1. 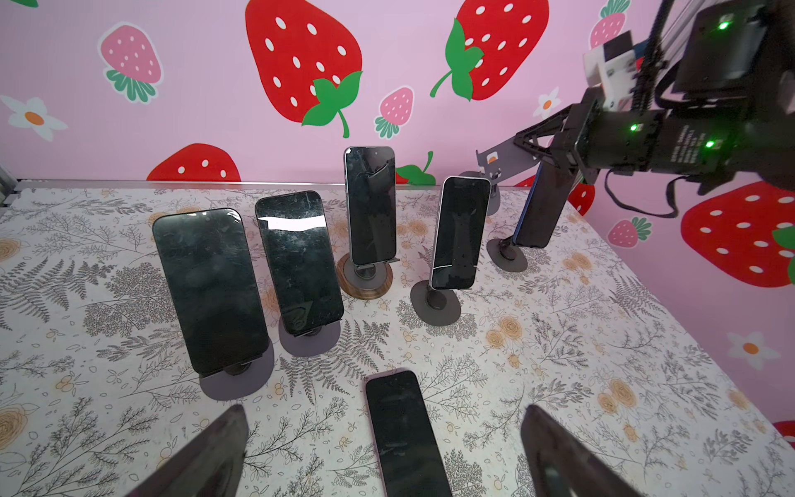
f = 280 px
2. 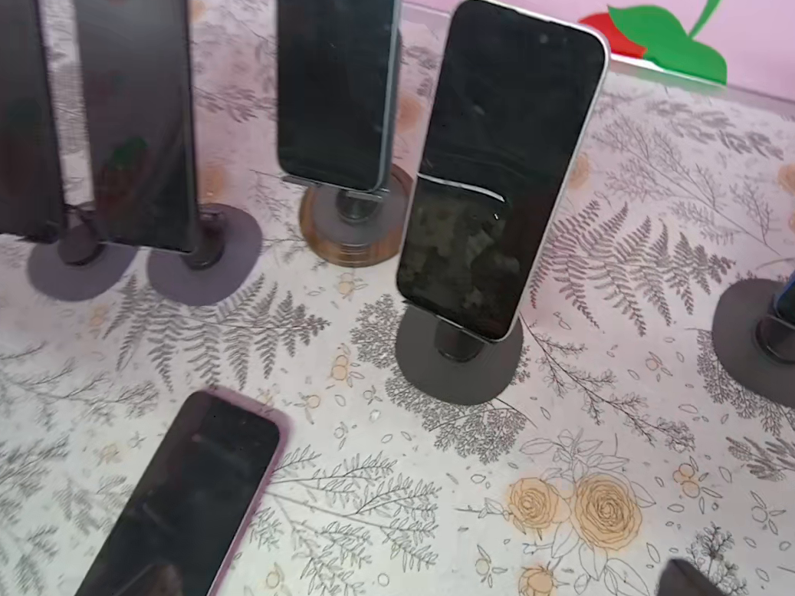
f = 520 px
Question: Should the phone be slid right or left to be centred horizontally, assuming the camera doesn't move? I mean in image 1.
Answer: right

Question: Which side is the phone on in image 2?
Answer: right

